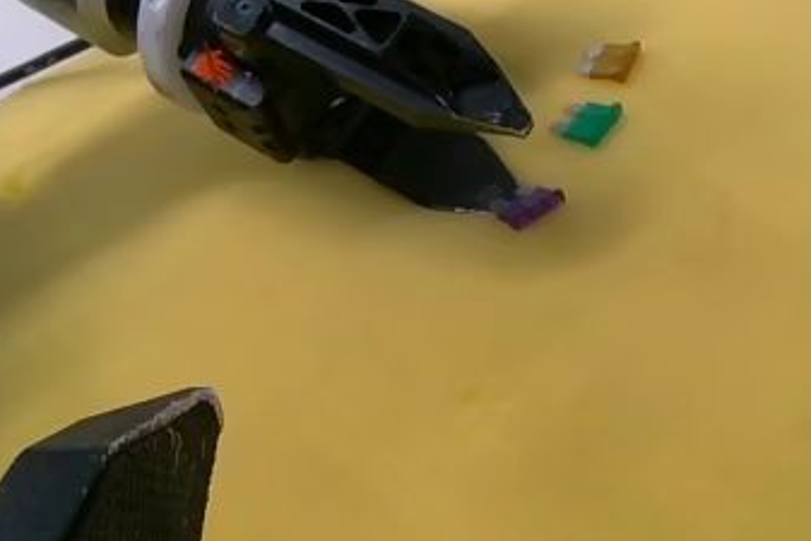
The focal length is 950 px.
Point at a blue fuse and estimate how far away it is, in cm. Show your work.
Position in the image: (590, 121)
Endpoints: (554, 126), (614, 126)
Span in the image = 614 - 554 = 60 px
Physical span ≈ 1.9 cm
Distance = focal length × physical span / span in the image = 950 × 1.9 / 60 = 30.1 cm
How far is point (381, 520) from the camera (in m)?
0.213
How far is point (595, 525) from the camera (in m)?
0.200
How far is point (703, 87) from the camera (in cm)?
30.4
